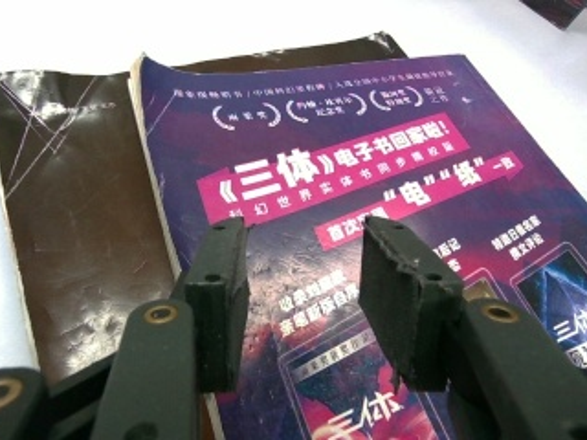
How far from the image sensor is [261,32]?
0.223 meters

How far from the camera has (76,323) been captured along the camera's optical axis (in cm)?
11.7

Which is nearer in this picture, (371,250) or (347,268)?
(371,250)

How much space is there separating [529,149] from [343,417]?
161mm

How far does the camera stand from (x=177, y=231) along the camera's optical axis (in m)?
0.139

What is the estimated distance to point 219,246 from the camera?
0.085m

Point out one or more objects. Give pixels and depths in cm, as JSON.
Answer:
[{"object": "purple magazine", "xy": [397, 184], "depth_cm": 17.3}, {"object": "dark brown book", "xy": [68, 211], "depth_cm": 13.5}]

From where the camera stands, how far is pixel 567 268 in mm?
173

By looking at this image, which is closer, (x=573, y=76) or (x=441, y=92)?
(x=441, y=92)

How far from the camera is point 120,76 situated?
6.85 inches

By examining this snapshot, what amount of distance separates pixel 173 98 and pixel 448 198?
4.89 inches

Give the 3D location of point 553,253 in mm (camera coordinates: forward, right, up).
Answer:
(174, 110, -14)

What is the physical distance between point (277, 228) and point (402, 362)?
8.1 cm

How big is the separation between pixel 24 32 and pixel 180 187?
120 millimetres

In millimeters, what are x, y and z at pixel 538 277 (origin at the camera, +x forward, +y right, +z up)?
(166, 100, -24)

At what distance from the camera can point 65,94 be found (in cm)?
16.0

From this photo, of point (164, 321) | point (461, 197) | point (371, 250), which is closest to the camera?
point (164, 321)

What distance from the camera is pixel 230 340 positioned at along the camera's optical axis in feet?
0.239
